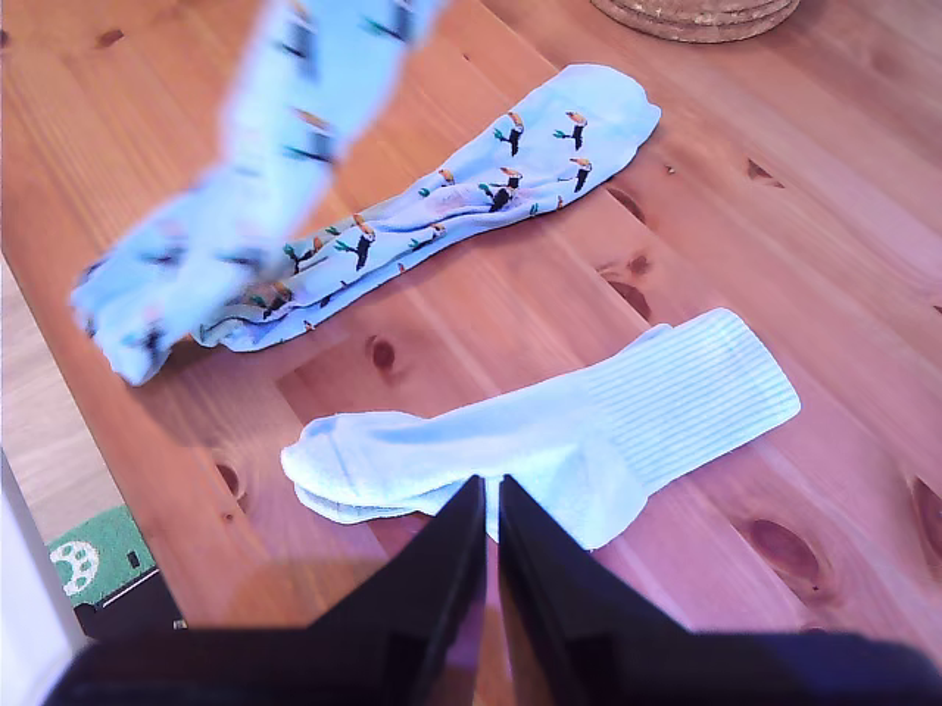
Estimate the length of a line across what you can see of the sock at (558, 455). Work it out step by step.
Physical span ≈ 22.7 cm
Edge pixels: (332, 518), (793, 391)
Span in the image = sqrt((793 - 332)^2 + (518 - 391)^2) = 478 px
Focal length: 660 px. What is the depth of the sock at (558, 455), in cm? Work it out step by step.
Depth = focal length * physical span / span in the image = 660 * 22.7 / 478 = 31.3 cm
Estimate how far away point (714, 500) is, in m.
0.323
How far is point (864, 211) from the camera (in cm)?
41.5
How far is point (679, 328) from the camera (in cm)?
34.0
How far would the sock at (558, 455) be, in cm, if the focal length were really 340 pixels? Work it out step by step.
Depth = focal length * physical span / span in the image = 340 * 22.7 / 478 = 16.1 cm
